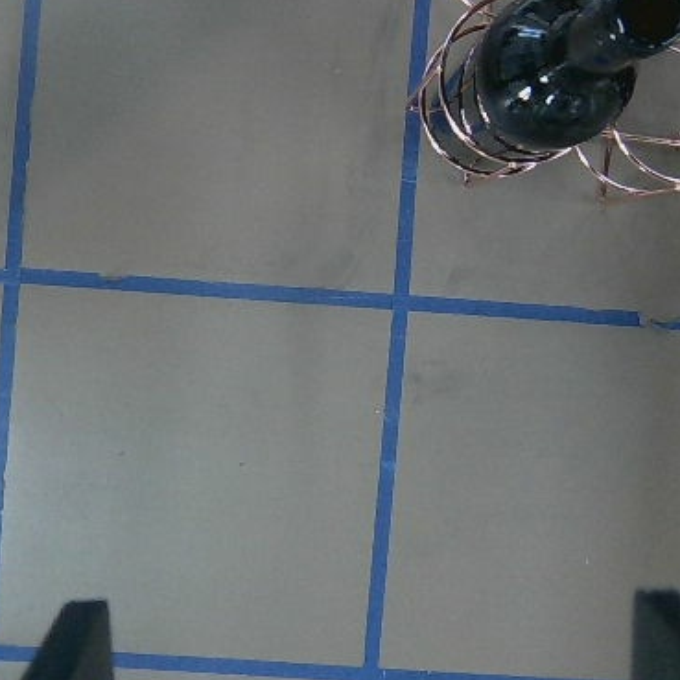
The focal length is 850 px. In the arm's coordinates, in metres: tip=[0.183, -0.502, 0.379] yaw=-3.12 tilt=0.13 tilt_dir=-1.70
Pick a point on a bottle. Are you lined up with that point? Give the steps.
Bottle: at (546, 78)
Going straight down, the gripper lands at: (313, 410)
Offset right in the picture ≈ 0.094 m
Offset up in the picture ≈ 0.156 m
Picture right, in the arm's axes = (cos(yaw), sin(yaw)) = (cos(-3.12), sin(-3.12)) = (-1.000, -0.022)
Picture up, in the arm's axes = (-sin(yaw), cos(yaw)) = (0.022, -1.000)
Move = offset right * picture right + offset up * picture up = 0.094 * (-1.000, -0.022) + 0.156 * (0.022, -1.000) = (-0.091, -0.158) m
New position = tip + move = (0.183, -0.502) + (-0.091, -0.158) = (0.092, -0.660) m
Distance to move = sqrt((-0.091)^2 + (-0.158)^2) = 0.182 m
Lined up (within 0.02 m)? 0.182 >= 0.02, so no
